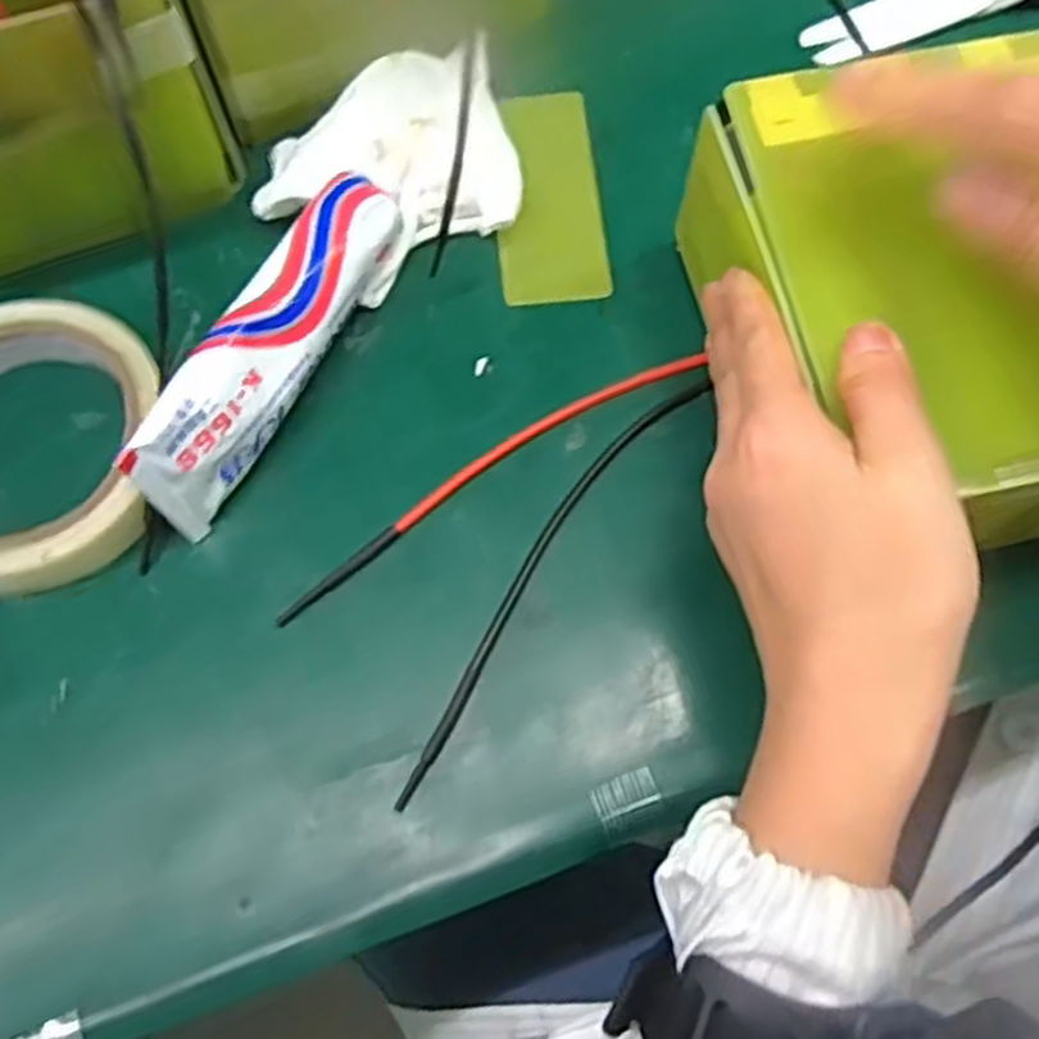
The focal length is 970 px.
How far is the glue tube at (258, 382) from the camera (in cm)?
33.0
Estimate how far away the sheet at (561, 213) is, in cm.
37.9
